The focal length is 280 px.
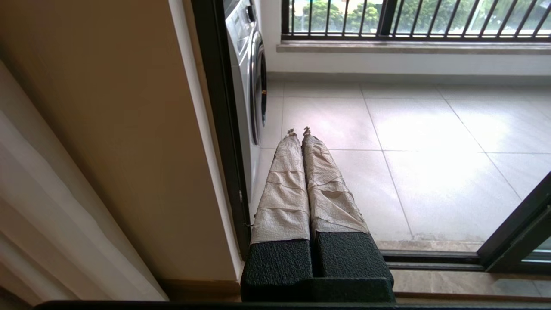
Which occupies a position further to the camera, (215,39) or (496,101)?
(496,101)

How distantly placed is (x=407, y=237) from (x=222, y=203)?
0.88 metres

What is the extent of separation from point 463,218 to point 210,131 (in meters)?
1.25

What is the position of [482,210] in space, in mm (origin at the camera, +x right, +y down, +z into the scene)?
(963, 238, 1310)

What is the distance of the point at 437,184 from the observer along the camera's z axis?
1.44 m

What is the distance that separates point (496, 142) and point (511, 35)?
38.36 inches

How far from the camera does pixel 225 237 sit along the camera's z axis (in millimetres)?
778

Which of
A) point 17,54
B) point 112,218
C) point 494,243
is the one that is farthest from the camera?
point 494,243

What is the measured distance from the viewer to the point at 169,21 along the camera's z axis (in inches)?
15.77

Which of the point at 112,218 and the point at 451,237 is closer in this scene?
the point at 112,218

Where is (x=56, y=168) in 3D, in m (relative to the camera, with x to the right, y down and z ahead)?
(-0.403, 0.018, 0.512)

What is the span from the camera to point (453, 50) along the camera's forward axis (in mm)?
2001

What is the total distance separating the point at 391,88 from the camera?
6.929ft

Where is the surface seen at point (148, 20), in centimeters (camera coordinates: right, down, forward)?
(-18.3, -19.9, 40.0)

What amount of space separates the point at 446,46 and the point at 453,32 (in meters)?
0.13

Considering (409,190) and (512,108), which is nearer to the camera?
(409,190)

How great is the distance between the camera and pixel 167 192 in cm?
65.5

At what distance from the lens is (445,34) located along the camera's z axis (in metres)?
2.04

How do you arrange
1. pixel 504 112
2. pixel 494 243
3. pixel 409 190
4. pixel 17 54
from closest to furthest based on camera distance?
1. pixel 17 54
2. pixel 494 243
3. pixel 409 190
4. pixel 504 112

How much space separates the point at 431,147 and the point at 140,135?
159.3 centimetres

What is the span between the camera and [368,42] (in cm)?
205.5

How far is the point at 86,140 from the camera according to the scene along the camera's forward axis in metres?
0.56

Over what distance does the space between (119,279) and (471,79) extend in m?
2.54
